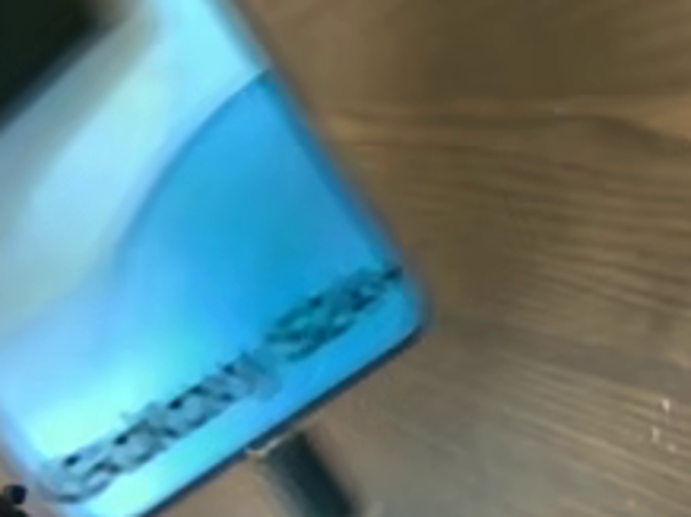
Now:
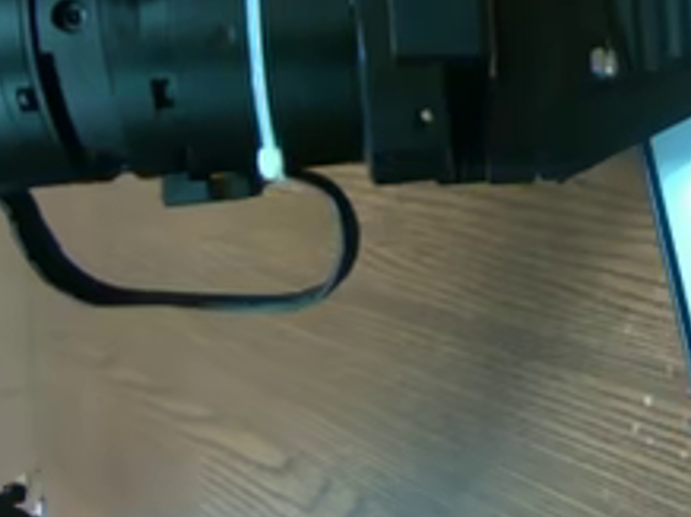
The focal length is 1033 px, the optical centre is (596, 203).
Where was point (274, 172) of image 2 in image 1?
moved
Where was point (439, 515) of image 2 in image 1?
out of view
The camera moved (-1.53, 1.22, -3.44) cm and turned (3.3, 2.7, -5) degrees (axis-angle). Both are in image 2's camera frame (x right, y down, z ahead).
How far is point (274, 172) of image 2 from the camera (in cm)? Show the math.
Same point in image 1: it moved, so can't triangulate
Estimated depth ≈ 19.2 cm
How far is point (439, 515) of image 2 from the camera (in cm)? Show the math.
Same point in image 1: out of view, so can't triangulate
Estimated depth ≈ 40.1 cm
